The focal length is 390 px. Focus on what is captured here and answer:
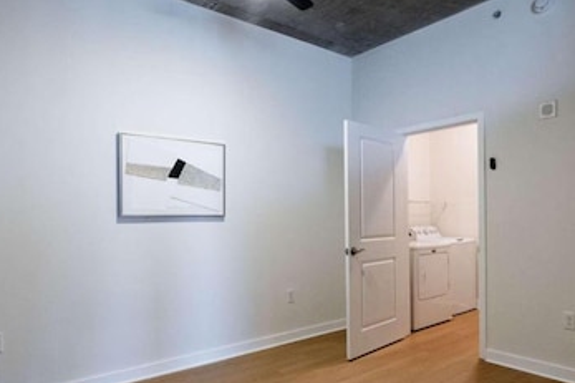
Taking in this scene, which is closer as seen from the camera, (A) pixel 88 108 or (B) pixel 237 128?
(A) pixel 88 108

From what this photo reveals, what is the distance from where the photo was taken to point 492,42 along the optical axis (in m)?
2.92

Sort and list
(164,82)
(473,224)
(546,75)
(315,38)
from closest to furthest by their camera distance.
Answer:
(546,75) → (164,82) → (315,38) → (473,224)

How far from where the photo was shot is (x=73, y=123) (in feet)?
9.42

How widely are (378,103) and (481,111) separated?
117 cm

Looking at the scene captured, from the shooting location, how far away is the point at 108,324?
2.87m

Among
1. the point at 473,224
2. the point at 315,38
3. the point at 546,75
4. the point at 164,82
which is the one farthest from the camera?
the point at 473,224

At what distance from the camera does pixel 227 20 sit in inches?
138

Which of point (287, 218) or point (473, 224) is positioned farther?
point (473, 224)

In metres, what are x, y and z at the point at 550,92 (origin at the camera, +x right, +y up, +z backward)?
(1.89, 0.70, -2.53)

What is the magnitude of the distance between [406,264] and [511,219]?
1.12 metres

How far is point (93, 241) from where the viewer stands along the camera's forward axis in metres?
2.87

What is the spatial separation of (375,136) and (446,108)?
66cm

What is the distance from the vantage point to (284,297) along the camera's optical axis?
3.61 m

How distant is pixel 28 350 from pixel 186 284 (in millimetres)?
998

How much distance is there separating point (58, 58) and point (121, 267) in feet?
4.68

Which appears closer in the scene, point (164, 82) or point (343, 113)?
point (164, 82)

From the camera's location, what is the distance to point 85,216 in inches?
113

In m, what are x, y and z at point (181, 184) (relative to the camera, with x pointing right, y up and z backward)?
(-0.77, 0.03, -3.18)

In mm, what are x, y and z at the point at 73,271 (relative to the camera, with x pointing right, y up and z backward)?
(-1362, -546, -2796)

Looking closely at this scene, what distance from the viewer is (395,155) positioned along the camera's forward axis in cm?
356

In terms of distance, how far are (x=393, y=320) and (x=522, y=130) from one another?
194 cm

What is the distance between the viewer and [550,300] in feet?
7.99
